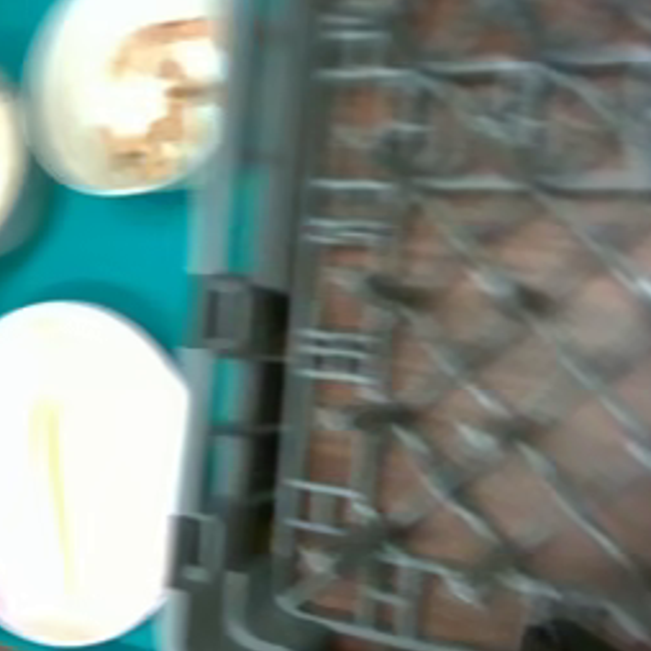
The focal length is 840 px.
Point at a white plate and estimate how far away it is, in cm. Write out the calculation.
Location: (60, 408)
Opposite edges: (32, 640), (71, 304)
Apparent size = sqrt((71 - 32)^2 + (640 - 304)^2) = 338 px
Real size: about 18.9 cm
Distance from the camera = focal length * real size / apparent size = 840 * 18.9 / 338 = 47.0 cm
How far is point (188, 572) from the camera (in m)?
0.34
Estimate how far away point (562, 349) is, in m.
0.35
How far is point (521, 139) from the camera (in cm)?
35.6
